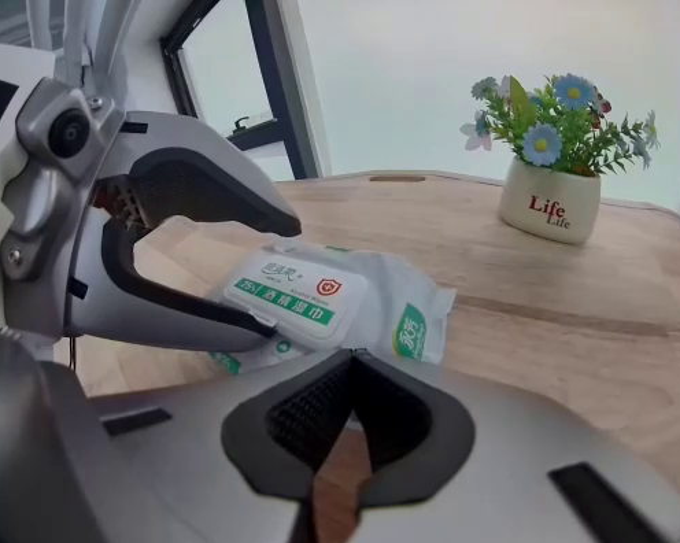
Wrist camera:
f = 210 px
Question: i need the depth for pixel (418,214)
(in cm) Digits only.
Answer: 26.6

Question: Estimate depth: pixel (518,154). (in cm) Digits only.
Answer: 16.2

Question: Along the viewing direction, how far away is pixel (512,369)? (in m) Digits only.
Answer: 0.103

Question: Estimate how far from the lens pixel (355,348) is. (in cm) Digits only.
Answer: 11.8

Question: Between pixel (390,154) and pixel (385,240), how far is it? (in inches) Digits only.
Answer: 24.8

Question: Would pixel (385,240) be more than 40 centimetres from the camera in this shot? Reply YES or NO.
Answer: NO

